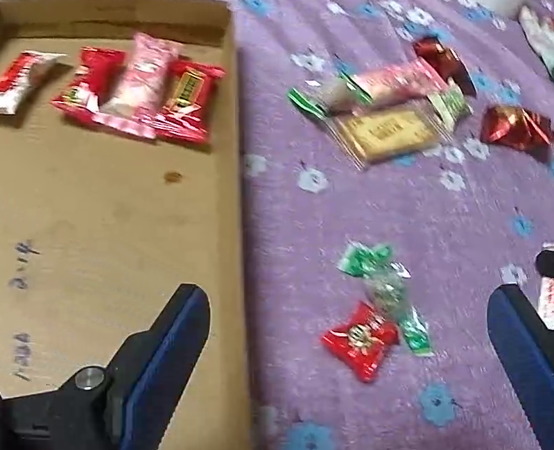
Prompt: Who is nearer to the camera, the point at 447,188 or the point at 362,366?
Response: point at 362,366

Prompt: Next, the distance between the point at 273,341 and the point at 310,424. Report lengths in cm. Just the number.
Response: 4.5

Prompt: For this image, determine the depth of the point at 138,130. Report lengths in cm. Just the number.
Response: 24.7

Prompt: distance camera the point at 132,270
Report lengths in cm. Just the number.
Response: 20.8

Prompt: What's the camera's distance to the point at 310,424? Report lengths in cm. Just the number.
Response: 18.5

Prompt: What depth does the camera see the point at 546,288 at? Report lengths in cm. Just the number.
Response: 24.3

